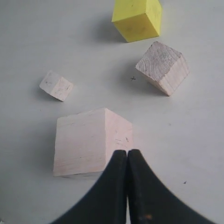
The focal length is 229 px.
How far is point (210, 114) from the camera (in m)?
0.306
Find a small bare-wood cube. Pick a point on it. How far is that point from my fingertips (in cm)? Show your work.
Where the fingertips would meet: at (127, 167), depth ≈ 12.0 cm
Small bare-wood cube: at (56, 85), depth ≈ 41.7 cm
Ahead = object depth − fingertip depth = 41.7 − 12.0 = 29.7 cm
Right of the fingertips ≈ -12.4 cm
Down from the fingertips ≈ -6.6 cm
Distance = √(ahead² + right² + down²) = √(29.7² + (-12.4)² + (-6.6)²) = 32.9 cm
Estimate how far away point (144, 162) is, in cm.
10.1
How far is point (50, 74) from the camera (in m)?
0.433
